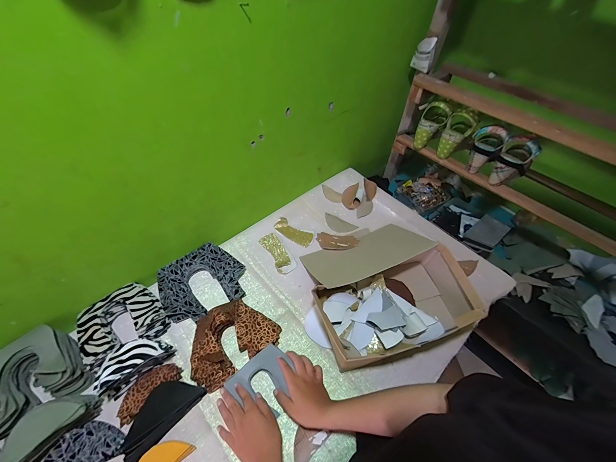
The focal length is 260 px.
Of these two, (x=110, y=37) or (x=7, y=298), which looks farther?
(x=7, y=298)

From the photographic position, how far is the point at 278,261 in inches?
28.30

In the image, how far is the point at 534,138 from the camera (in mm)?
676

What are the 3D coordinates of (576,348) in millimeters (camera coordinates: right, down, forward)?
(761, 335, 735)

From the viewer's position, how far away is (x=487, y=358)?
1.260 meters

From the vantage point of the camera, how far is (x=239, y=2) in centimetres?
41.9

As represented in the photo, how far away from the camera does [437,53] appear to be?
795 millimetres

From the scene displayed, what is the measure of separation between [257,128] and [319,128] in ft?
0.799

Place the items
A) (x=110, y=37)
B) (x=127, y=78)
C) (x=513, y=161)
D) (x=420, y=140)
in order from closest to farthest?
(x=110, y=37) → (x=127, y=78) → (x=513, y=161) → (x=420, y=140)

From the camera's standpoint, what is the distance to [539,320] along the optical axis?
781 mm

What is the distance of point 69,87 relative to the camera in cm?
35.9

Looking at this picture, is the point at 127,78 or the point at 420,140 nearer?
the point at 127,78

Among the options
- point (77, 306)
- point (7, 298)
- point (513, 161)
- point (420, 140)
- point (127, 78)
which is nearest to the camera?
point (127, 78)

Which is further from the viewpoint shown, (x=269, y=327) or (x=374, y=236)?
(x=374, y=236)

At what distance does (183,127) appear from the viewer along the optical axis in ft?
1.579

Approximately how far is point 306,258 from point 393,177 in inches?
25.48

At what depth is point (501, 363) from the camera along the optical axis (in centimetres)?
119.4

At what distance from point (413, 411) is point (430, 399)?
0.033 meters

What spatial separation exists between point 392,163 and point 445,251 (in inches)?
22.55

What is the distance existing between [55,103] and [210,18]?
0.257 meters

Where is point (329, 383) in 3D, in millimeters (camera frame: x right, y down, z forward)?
(46, 323, 548)

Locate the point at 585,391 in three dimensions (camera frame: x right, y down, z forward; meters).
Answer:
(0.817, 0.473, 0.763)

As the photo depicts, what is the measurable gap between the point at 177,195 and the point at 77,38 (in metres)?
0.287
